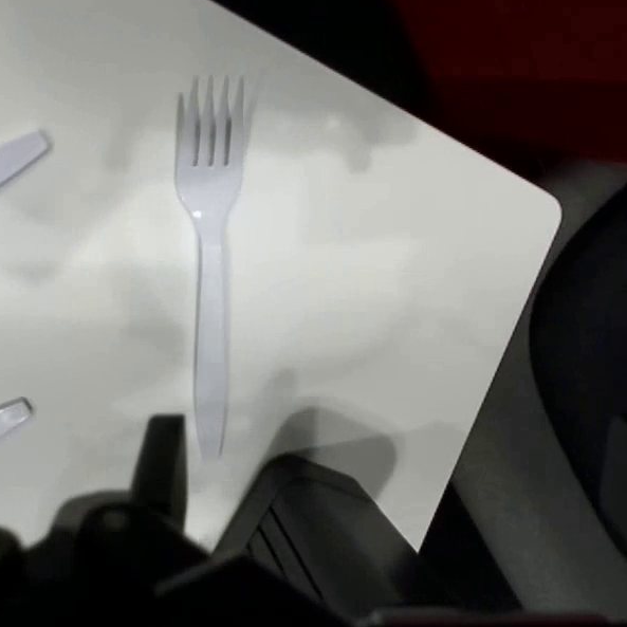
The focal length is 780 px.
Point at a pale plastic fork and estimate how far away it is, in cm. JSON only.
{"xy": [210, 135], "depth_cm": 29.4}
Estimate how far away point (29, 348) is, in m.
0.30
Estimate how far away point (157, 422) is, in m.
0.15
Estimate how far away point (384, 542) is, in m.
0.29
